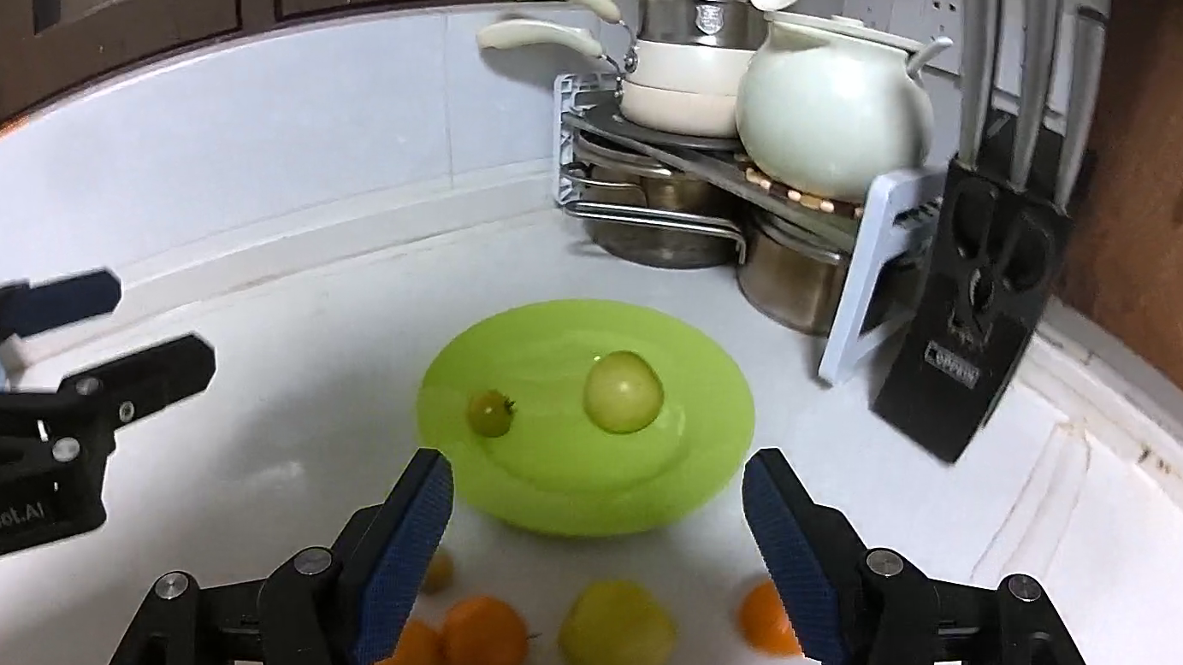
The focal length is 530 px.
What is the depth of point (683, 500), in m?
0.271
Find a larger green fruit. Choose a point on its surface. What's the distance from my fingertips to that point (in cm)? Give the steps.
Where the fingertips would meet: pixel (602, 457), depth ≈ 12.9 cm
Larger green fruit: pixel (625, 394), depth ≈ 31.0 cm
Ahead = object depth - fingertip depth = 31.0 - 12.9 = 18.1 cm
Right of the fingertips ≈ 1.5 cm
Down from the fingertips ≈ 1.2 cm
Distance = √(ahead² + right² + down²) = √(18.1² + 1.5² + 1.2²) = 18.2 cm
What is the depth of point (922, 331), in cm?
30.9
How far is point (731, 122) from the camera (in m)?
0.440
